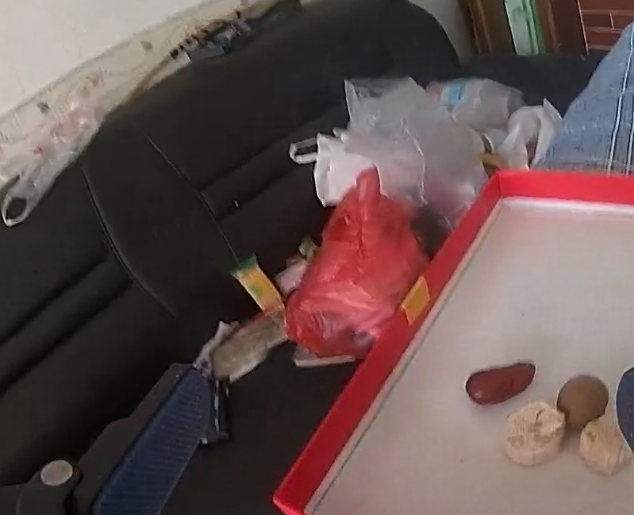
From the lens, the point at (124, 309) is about 87.7 centimetres away.
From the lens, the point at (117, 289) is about 88.4 centimetres away.
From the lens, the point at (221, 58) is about 102.8 centimetres away.
